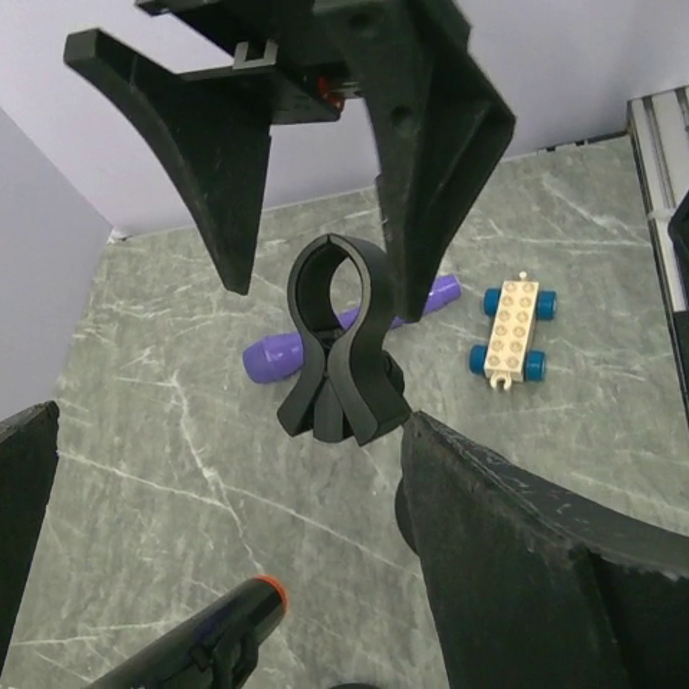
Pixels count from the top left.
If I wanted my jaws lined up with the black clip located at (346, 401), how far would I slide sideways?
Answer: 48 mm to the right
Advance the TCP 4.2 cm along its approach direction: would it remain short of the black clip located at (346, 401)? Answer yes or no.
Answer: yes
